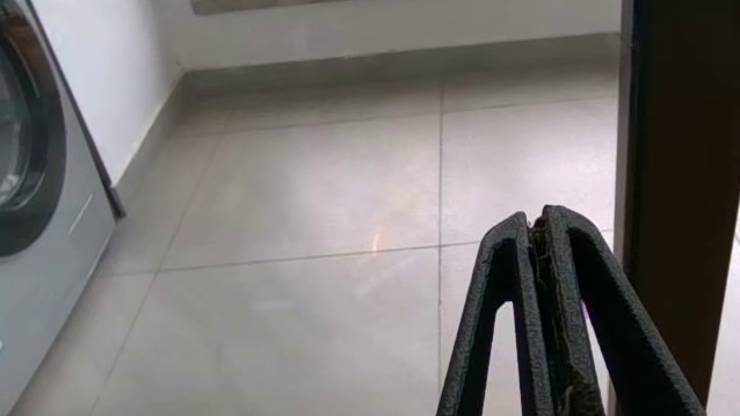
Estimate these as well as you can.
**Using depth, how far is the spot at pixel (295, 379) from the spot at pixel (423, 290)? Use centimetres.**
roughly 29.7 centimetres

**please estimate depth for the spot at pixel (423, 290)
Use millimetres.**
roughly 1429 millimetres

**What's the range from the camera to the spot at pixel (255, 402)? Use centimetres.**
roughly 127.3 centimetres

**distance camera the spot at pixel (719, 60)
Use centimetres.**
roughly 49.5 centimetres

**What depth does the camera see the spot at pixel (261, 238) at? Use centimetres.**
roughly 159.6 centimetres

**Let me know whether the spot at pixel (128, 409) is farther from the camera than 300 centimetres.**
no

